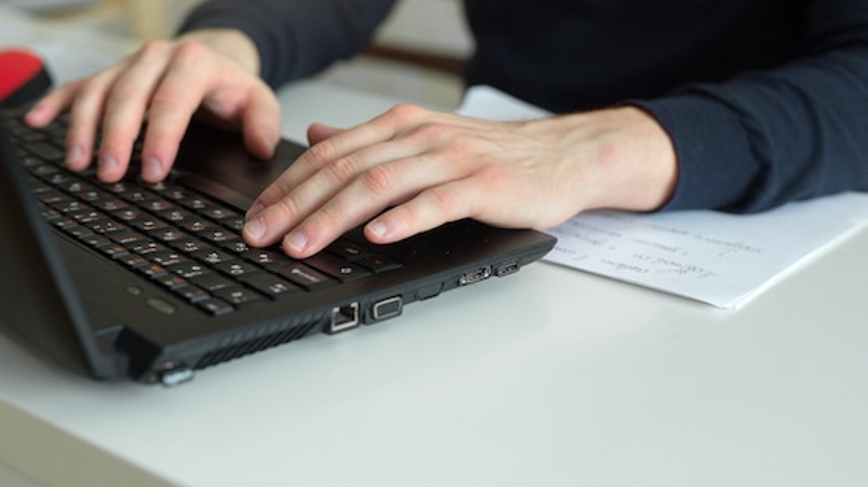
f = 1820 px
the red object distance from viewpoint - 1.276 m.
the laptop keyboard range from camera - 0.967 m.
